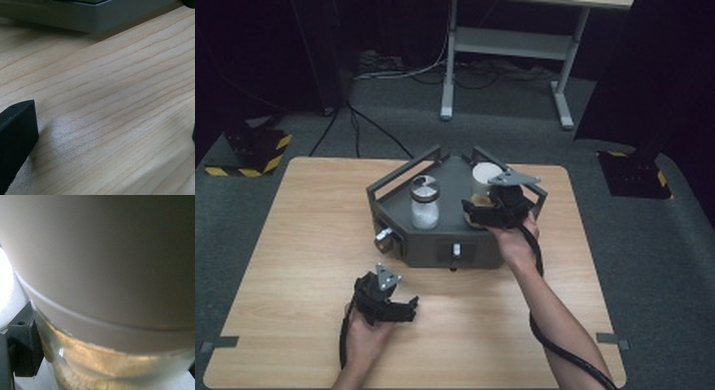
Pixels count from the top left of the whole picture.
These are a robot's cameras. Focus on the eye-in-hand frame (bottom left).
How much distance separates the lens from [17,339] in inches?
2.76

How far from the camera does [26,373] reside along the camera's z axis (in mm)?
73

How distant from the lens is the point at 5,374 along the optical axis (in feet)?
0.168

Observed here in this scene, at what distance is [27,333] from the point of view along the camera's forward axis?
0.229ft

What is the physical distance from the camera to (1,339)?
64mm

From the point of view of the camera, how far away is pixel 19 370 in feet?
0.239
